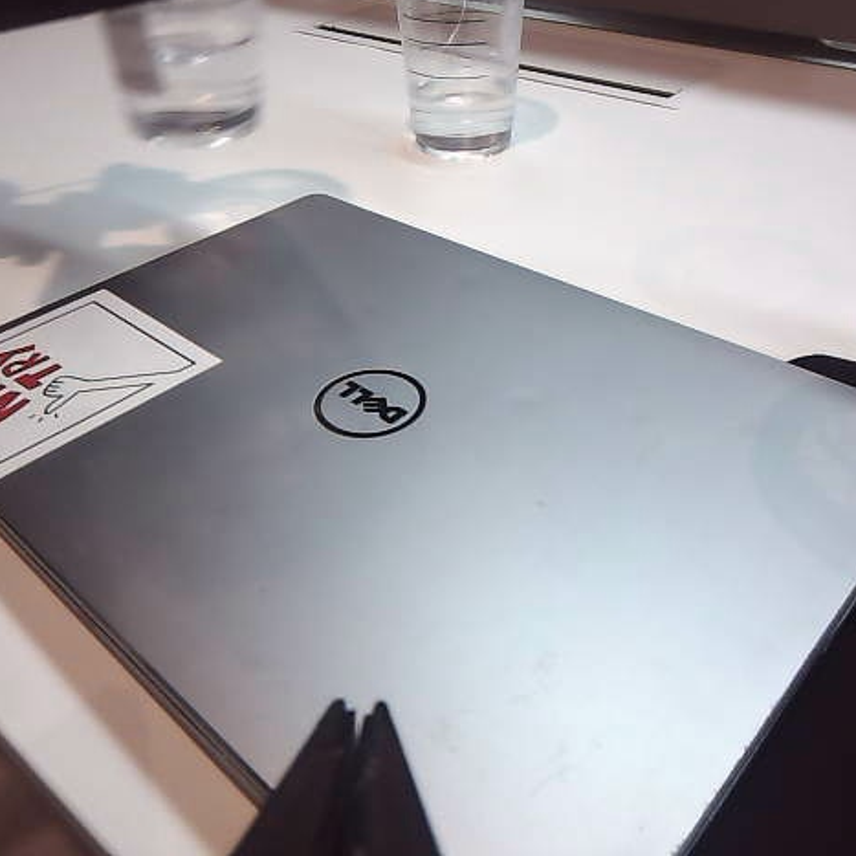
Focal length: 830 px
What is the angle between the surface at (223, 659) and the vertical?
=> 89 degrees.
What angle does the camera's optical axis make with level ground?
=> 39 degrees.
